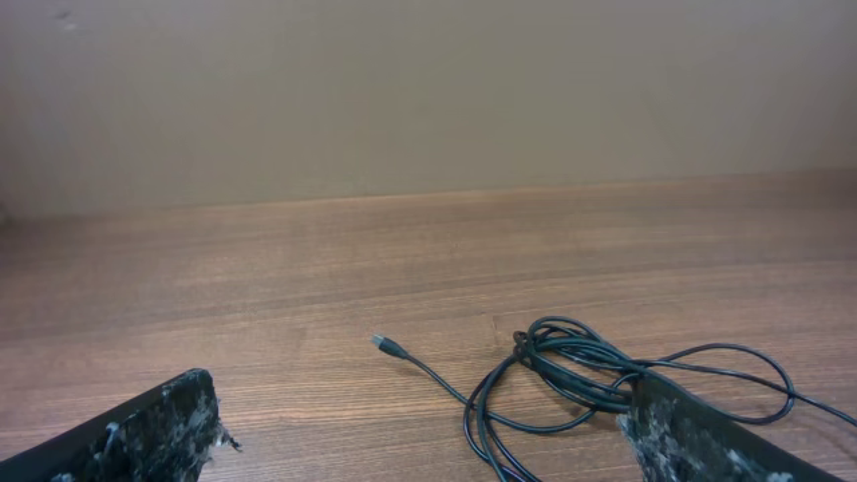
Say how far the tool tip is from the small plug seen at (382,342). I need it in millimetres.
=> 241
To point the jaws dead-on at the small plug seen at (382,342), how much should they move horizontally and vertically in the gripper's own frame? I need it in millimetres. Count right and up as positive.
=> [-35, -141]
